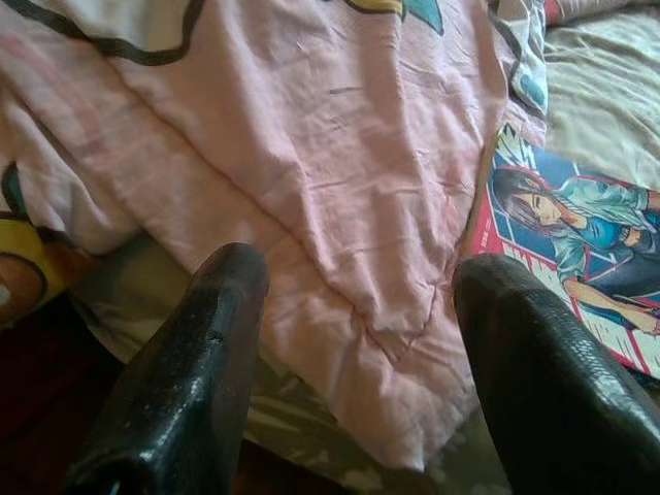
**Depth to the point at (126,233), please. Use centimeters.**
23.8 cm

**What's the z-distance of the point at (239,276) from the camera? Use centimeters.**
8.3 cm

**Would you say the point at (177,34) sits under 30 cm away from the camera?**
Yes

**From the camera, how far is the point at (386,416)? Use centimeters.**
21.3 cm

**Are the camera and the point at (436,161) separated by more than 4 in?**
Yes

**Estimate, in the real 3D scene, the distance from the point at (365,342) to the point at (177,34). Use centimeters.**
21.2 cm

